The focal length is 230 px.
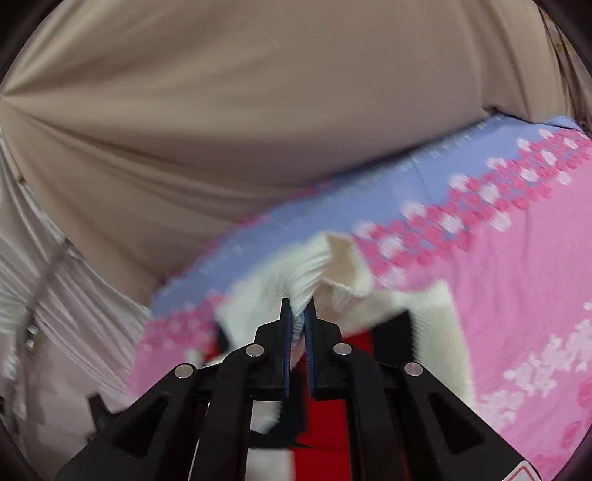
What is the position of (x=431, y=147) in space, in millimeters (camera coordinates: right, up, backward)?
(275, 203, -373)

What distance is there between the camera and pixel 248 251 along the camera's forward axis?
551 millimetres

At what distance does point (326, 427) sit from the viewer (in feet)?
0.642

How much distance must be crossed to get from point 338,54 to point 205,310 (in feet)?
1.907

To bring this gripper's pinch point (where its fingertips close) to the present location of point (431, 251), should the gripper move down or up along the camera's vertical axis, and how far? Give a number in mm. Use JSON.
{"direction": "up", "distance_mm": 31}

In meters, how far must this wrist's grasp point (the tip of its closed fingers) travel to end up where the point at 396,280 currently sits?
0.201

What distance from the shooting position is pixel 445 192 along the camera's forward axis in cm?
30.3

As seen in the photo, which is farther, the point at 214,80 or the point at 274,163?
the point at 274,163

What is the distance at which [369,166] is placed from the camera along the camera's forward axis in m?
0.472

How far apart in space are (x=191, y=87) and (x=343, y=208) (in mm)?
364

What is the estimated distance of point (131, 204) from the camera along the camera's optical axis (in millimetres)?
543

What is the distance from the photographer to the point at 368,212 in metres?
0.387

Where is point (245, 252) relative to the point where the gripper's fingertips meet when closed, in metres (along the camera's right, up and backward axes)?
(-0.123, 0.024, -0.424)

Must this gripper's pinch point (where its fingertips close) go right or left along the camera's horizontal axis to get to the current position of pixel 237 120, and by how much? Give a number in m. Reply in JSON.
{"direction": "left", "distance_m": 0.103}

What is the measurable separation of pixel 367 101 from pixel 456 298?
325 mm

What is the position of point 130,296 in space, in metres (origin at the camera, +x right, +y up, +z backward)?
(-0.606, -0.180, -0.667)

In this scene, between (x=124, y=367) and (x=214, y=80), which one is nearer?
(x=214, y=80)

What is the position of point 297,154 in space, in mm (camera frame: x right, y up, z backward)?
(3, 187, -436)

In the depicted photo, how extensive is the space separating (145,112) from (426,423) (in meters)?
0.515

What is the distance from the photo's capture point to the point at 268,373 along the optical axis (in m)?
0.074

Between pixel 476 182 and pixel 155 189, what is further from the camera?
pixel 155 189

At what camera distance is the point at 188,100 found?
304 mm

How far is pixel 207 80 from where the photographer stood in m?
0.282

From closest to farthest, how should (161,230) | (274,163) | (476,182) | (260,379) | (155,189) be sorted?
(260,379) < (476,182) < (274,163) < (155,189) < (161,230)

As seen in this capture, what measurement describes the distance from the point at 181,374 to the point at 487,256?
1.033 ft

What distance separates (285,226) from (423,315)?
377mm

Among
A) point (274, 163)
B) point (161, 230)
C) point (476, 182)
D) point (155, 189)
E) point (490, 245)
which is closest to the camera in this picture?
point (490, 245)
